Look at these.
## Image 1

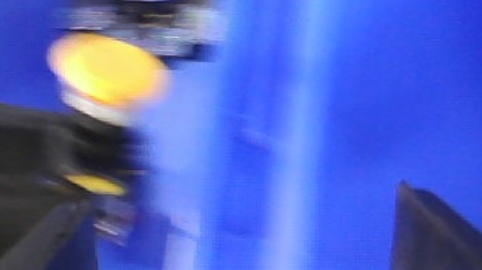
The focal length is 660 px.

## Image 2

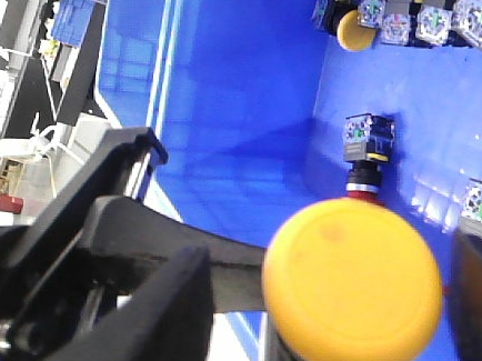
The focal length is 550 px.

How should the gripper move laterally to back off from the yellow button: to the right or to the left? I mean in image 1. Right
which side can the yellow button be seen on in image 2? Right
